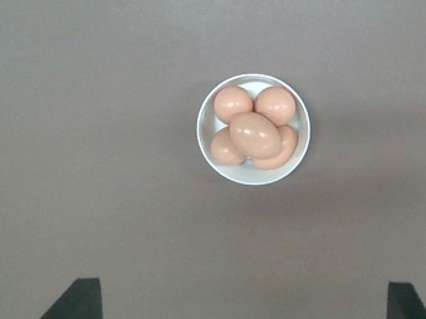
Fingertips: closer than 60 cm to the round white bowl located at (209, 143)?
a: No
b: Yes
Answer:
b
